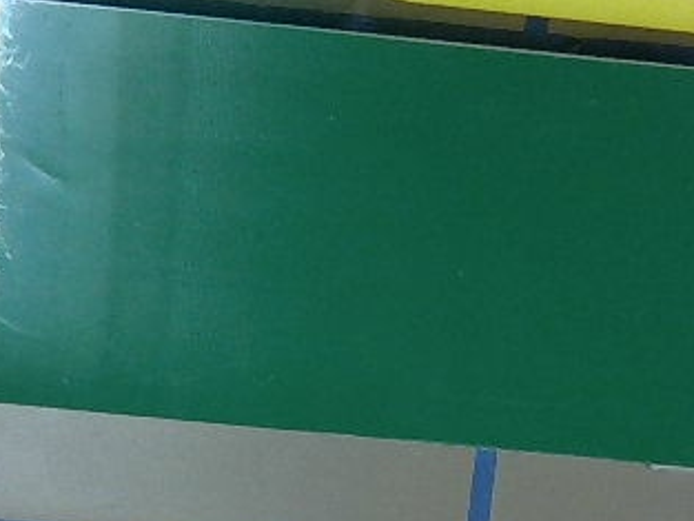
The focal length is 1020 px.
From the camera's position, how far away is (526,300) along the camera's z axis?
38.8 cm

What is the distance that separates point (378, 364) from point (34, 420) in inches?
6.84

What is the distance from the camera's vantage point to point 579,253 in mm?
384

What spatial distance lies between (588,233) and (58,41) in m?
0.208

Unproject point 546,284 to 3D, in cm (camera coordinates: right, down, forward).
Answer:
(7.6, 0.9, 38.7)

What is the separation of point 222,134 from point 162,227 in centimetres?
4.2

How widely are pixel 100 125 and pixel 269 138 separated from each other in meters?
0.062

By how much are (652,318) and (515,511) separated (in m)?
0.127

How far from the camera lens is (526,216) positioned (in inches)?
15.13

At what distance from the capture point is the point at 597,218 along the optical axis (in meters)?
0.383

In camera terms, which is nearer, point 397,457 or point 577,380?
point 577,380

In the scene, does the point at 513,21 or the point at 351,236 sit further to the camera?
the point at 513,21

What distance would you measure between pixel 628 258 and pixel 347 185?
110mm

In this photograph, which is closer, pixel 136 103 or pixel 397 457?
pixel 136 103

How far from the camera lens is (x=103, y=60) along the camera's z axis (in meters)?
0.388

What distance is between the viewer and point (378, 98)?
38.3cm

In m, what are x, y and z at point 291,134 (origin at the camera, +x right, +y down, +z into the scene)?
(-0.020, -0.047, 0.387)

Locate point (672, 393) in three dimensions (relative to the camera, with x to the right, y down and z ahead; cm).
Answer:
(12.6, 5.1, 38.7)

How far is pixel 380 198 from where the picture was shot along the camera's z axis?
38.7 centimetres

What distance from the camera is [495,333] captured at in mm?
390

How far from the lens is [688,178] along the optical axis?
1.242 feet
